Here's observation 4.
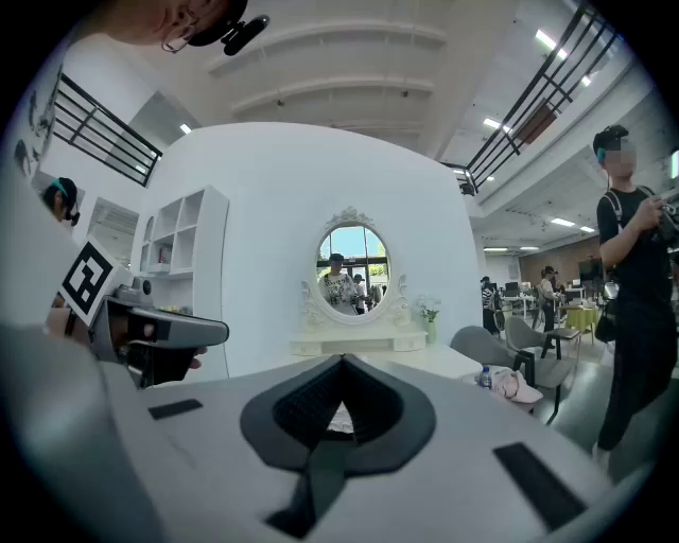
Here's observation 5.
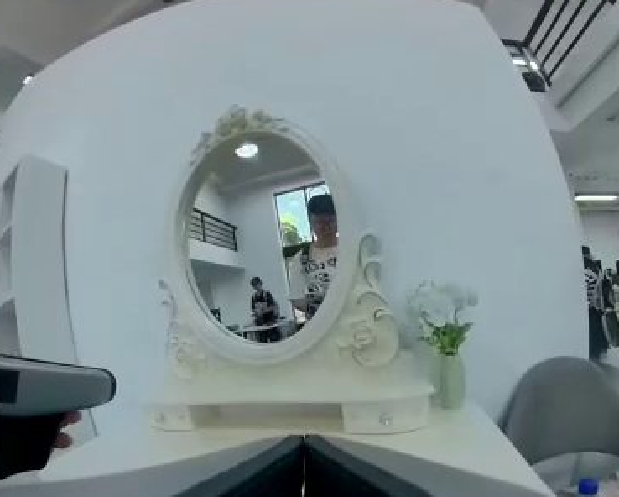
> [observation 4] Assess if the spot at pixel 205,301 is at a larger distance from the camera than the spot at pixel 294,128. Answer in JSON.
{"result": false}
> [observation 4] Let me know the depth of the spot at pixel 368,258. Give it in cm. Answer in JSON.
{"result_cm": 96.1}
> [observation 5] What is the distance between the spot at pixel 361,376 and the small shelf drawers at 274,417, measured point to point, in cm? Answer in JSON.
{"result_cm": 22.9}
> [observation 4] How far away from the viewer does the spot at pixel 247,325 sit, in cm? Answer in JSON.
{"result_cm": 95.7}
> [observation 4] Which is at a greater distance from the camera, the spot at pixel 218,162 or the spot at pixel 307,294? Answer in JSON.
{"result": "spot at pixel 218,162"}
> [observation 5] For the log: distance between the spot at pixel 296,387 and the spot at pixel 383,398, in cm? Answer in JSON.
{"result_cm": 22.3}
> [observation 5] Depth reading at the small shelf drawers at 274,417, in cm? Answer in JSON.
{"result_cm": 50.0}
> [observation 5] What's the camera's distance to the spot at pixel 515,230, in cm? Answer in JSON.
{"result_cm": 53.8}
